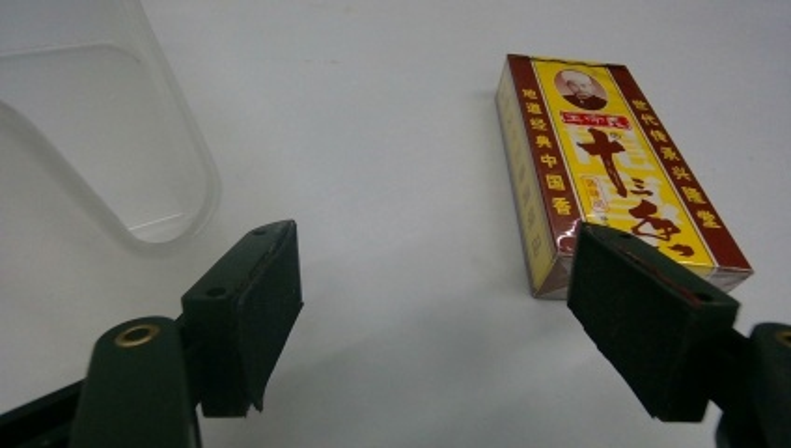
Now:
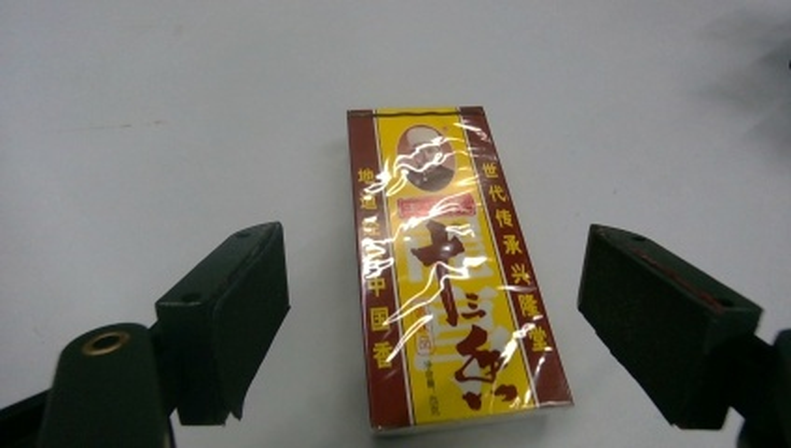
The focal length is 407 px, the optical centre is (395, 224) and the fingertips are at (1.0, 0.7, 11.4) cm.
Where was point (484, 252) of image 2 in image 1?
[644, 154]
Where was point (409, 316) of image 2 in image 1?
[581, 184]
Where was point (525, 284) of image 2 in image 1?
[686, 181]
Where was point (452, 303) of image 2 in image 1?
[620, 182]
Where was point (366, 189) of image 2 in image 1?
[531, 102]
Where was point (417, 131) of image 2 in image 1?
[570, 73]
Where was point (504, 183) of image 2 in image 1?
[654, 114]
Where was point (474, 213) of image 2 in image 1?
[630, 129]
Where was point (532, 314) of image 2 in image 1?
[698, 201]
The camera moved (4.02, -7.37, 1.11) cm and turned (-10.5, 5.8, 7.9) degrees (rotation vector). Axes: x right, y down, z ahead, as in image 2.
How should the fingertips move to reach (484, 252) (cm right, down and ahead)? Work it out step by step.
Same point in image 1: (644, 154)
Lens distortion: small
Without the rotation = (644, 154) rotated by (10.5, -5.8, -7.9) degrees = (586, 48)
Parallax in y = 48 − 252 = -204 px
Pixels from centre = 48 − 224 = -176 px
Depth = (focal length × move down − pixels from centre × move ahead) ÷ parallax = (407 × (-7.37) − (-176) × 1.11) ÷ (-204) = (-2999.59 − (-195.36)) ÷ (-204) = -2804.23 ÷ (-204) = 13.7 cm
Right of the camera = (x − centre x) × depth ÷ focal length = (484 − 395) × 13.7 ÷ 407 = 3.0 cm
Down from the camera = (y − centre y) × depth ÷ focal length = (252 − 224) × 13.7 ÷ 407 = 0.9 cm
From the fingertips = (right, down, depth) − fingertips = (3.0, 0.9, 13.7) − (1.0, 0.7, 11.4) = (2.0, 0.2, 2.3) cm
If I closed now, would that point be between the fingertips? no
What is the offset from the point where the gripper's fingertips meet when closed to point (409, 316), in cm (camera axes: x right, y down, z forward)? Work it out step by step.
Same point in image 1: (581, 184)
Lens distortion: small
Without the rotation = (581, 184) rotated by (10.5, -5.8, -7.9) degrees = (527, 87)
Parallax in y = 87 − 316 = -229 px
Pixels from centre = 87 − 224 = -137 px
Depth = (focal length × move down − pixels from centre × move ahead) ÷ parallax = (407 × (-7.37) − (-137) × 1.11) ÷ (-229) = (-2999.59 − (-152.07)) ÷ (-229) = -2847.52 ÷ (-229) = 12.4 cm
Right of the camera = (x − centre x) × depth ÷ focal length = (409 − 395) × 12.4 ÷ 407 = 0.4 cm
Down from the camera = (y − centre y) × depth ÷ focal length = (316 − 224) × 12.4 ÷ 407 = 2.8 cm
From the fingertips = (right, down, depth) − fingertips = (0.4, 2.8, 12.4) − (1.0, 0.7, 11.4) = (-0.6, 2.1, 1.0) cm
If I closed now, would that point be between the fingertips? no
